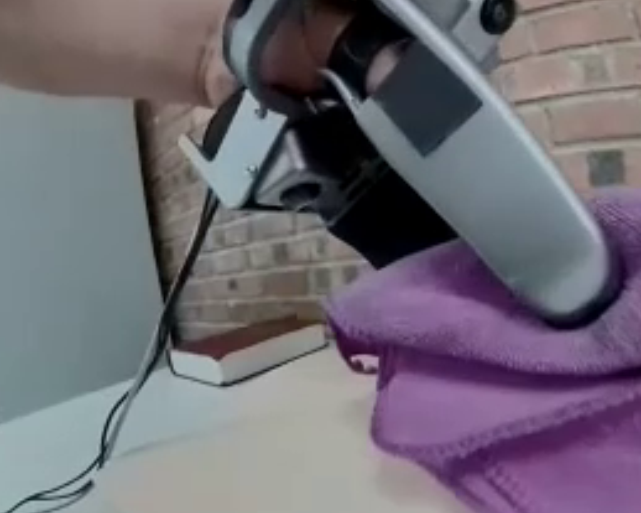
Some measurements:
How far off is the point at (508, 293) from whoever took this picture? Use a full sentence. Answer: The point at (508, 293) is at a depth of 4.4 in.
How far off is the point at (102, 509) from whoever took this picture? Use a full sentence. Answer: The point at (102, 509) is at a depth of 8.9 in.
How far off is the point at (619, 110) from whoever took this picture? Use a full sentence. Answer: The point at (619, 110) is at a depth of 15.0 in.
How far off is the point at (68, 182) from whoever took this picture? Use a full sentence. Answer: The point at (68, 182) is at a depth of 33.7 in.
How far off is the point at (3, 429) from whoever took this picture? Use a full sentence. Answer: The point at (3, 429) is at a depth of 16.0 in.
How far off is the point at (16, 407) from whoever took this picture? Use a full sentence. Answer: The point at (16, 407) is at a depth of 26.6 in.
